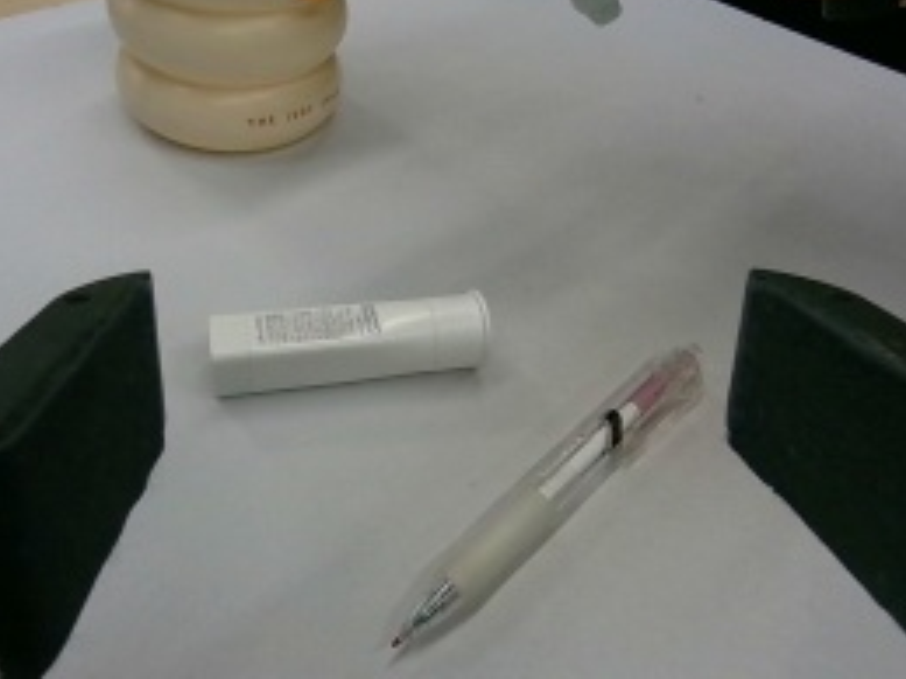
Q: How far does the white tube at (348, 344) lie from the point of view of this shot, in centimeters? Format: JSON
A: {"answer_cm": 23.4}
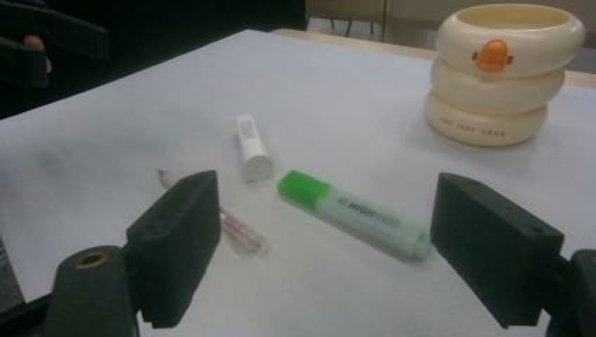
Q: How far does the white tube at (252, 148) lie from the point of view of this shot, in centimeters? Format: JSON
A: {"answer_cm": 26.7}
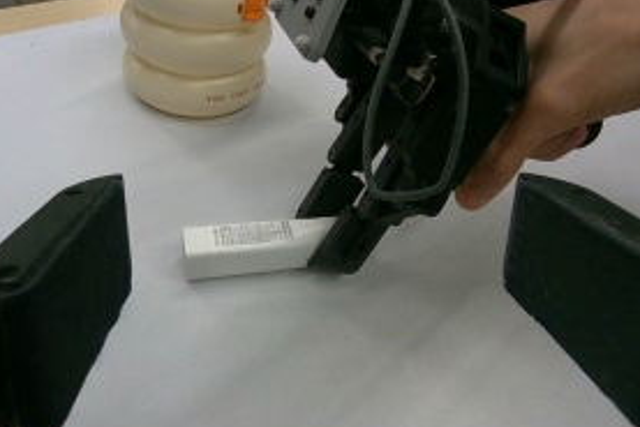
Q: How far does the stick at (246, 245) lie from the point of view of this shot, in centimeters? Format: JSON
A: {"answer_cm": 23.7}
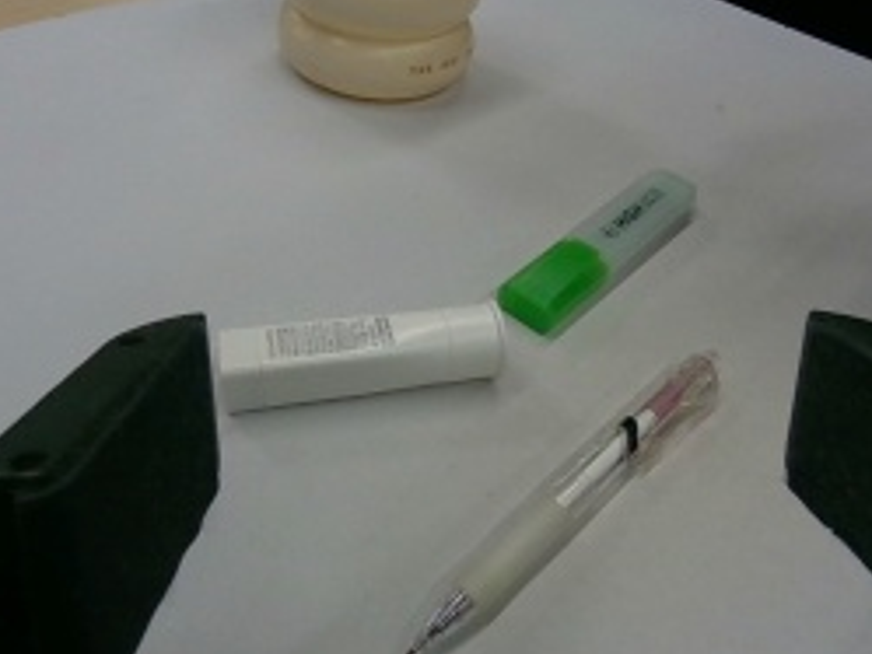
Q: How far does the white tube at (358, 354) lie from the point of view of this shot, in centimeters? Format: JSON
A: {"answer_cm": 23.1}
